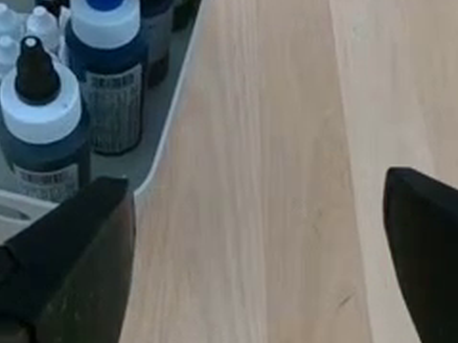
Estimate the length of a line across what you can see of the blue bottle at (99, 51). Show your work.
Physical span ≈ 3.2 cm
Opposite edges: (67, 54), (147, 47)
Span in pixels = √((147 - 67)² + (54 - 47)²) = 80 px
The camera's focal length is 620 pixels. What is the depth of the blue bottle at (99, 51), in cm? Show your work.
Distance = focal length × physical span / span in pixels = 620 × 3.2 / 80 = 24.8 cm
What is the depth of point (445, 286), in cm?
8.4
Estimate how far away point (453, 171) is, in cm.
32.5
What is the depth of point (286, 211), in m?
0.300
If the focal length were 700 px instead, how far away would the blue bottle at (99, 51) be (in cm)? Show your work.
Distance = focal length × physical span / span in pixels = 700 × 3.2 / 80 = 28.0 cm
